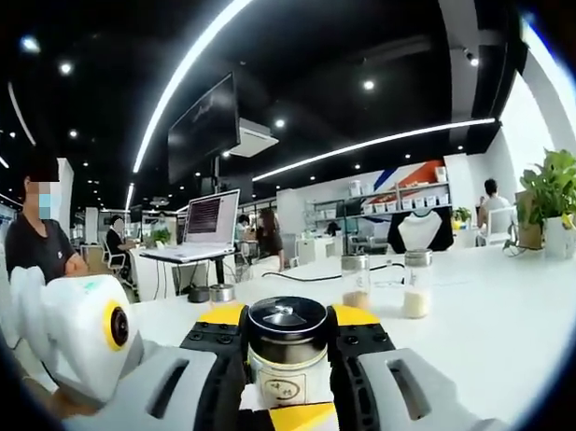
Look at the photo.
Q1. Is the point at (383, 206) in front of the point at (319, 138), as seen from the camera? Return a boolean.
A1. False

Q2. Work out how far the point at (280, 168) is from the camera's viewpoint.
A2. About 512 centimetres.

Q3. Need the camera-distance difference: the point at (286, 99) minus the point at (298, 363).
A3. Roughly 265 centimetres farther from the camera.

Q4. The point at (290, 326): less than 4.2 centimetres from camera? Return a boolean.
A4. False

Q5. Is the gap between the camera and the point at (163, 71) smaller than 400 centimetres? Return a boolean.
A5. True

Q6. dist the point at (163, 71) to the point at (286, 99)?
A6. I get 190 centimetres.

